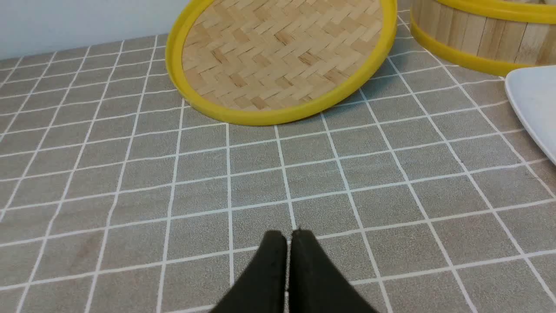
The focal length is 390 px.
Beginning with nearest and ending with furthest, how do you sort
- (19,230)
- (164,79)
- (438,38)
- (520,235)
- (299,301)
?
(299,301)
(520,235)
(19,230)
(438,38)
(164,79)

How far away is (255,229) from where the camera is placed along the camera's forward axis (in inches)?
11.49

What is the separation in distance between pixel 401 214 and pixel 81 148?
0.306m

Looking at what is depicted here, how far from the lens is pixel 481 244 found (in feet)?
0.868

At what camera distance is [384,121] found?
0.373 meters

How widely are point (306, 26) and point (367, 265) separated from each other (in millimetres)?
307

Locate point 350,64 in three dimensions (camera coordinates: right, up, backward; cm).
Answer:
(7.2, 9.8, -39.9)

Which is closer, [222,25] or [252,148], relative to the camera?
[252,148]

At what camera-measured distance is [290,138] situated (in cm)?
36.6

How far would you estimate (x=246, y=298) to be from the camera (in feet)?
0.256

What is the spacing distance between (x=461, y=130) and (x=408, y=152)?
5.7 cm

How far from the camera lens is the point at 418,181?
1.022ft

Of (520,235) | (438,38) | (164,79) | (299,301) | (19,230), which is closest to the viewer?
(299,301)

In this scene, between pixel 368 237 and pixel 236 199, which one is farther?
pixel 236 199

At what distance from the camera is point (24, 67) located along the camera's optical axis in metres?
0.533

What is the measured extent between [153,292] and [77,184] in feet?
0.473

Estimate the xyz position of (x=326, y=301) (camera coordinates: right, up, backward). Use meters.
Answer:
(0.009, -0.027, -0.077)

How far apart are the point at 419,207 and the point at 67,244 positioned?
26.7 centimetres

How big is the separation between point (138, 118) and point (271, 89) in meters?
0.144

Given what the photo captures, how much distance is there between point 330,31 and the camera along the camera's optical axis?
44.5 cm

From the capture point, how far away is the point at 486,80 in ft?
1.330

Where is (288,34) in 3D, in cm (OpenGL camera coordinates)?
(1.1, 15.1, -46.6)

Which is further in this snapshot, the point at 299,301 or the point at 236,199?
the point at 236,199
